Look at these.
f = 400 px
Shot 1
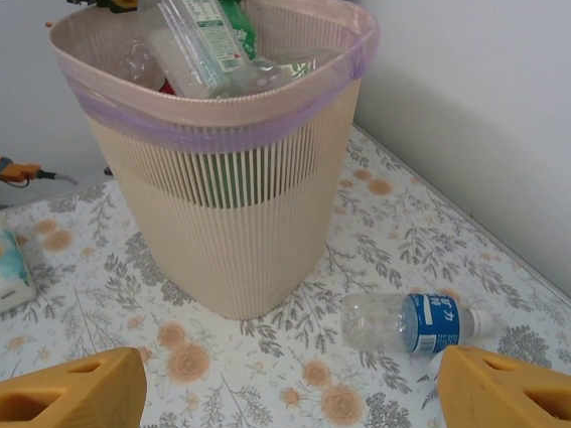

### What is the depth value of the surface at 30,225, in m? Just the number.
0.589

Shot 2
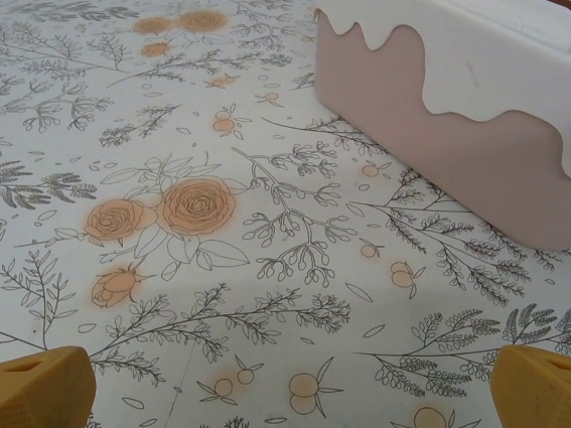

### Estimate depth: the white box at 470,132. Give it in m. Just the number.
0.178

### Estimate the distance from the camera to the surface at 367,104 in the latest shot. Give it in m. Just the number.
0.222

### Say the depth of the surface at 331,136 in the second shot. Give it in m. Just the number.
0.241

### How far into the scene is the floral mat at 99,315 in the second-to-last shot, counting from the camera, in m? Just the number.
0.480

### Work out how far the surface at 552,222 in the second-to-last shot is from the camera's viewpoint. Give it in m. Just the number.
0.536

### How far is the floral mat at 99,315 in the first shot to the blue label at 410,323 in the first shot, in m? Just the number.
0.366

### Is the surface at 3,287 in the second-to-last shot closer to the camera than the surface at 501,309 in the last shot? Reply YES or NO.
NO

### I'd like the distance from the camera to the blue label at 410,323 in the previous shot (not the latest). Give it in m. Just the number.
0.425

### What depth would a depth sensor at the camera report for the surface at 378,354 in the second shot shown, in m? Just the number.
0.158

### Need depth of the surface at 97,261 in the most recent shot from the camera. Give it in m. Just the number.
0.183

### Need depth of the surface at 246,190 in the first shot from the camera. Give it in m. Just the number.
0.324

